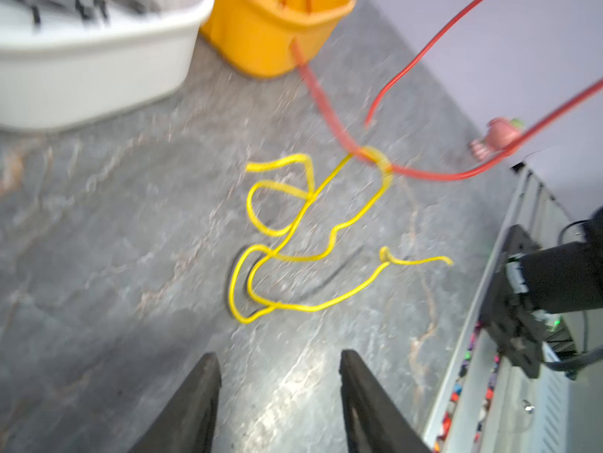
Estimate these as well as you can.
fingers to the white plastic tub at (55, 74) forward along the gripper's axis: 74 millimeters
the yellow bin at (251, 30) distance to camera: 204 millimeters
L/R offset from the fingertips to the yellow bin: left by 16 millimeters
TCP correction for the white plastic tub: left by 100 millimeters, up by 92 millimeters
vertical error from the tool axis to the yellow bin, wrist view: up by 125 millimeters
